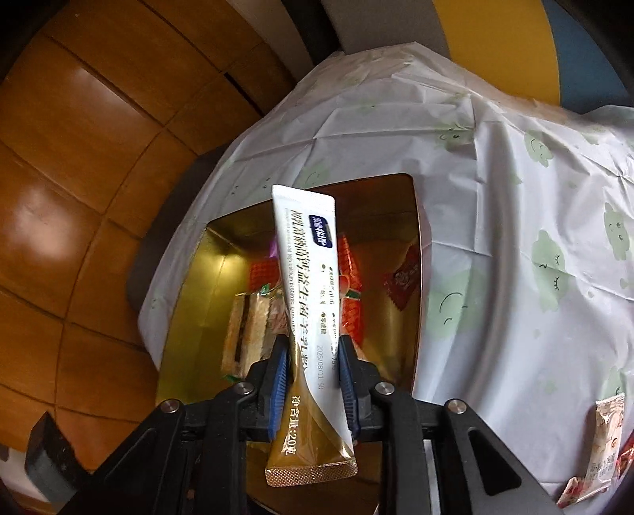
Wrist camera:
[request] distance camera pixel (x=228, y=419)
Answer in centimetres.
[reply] Approximately 6.1 centimetres.
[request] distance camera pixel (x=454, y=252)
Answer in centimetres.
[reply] Approximately 17.7 centimetres.
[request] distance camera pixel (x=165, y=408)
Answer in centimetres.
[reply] Approximately 6.1 centimetres.
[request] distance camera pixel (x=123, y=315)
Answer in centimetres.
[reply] Approximately 66.9 centimetres.
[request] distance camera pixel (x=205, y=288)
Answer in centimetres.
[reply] Approximately 31.0 centimetres.
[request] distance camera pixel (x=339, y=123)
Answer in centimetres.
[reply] Approximately 33.1 centimetres.
